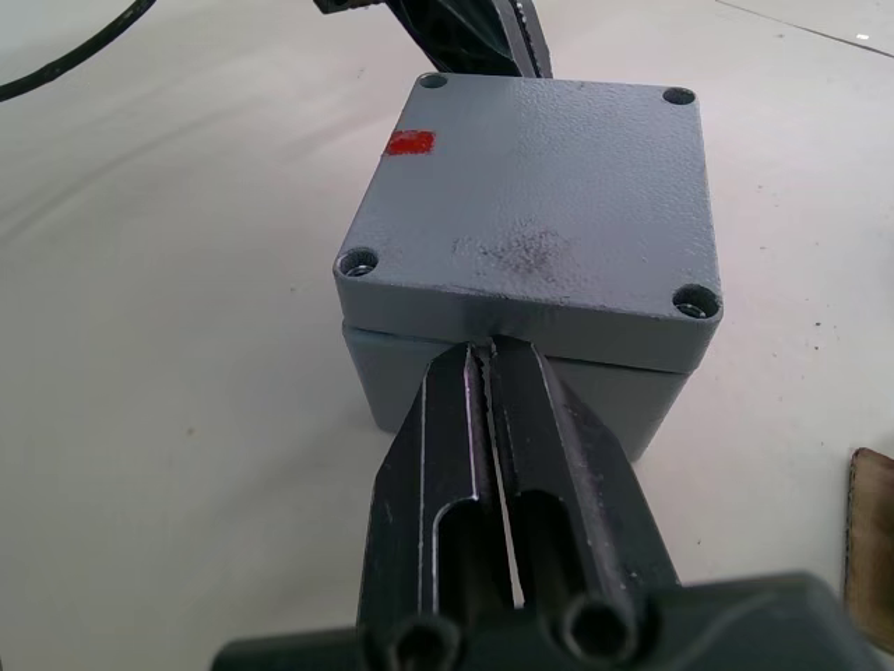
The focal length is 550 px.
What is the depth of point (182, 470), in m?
0.131
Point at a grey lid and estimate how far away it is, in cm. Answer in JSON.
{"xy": [539, 210], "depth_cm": 10.7}
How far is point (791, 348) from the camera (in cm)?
16.2
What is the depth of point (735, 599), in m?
0.048
